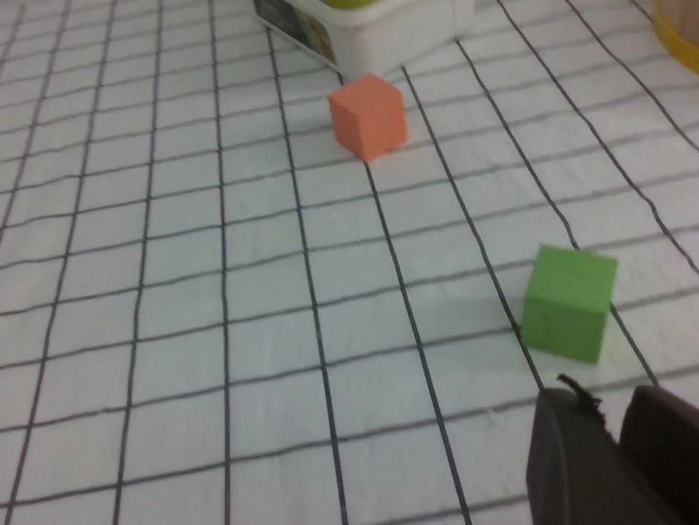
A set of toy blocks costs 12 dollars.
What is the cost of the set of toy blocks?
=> The set costs 12 dollars.
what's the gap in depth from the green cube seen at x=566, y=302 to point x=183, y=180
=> 6.5 inches
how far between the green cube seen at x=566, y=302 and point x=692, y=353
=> 2.9 inches
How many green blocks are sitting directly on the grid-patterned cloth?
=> There is one green block on the cloth.
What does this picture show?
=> A dark gripper reaches over a white cloth with a dark grid pattern, where a green block and an orange-red block sit near a white container at the top edge.
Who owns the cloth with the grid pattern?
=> The photo can't tell.
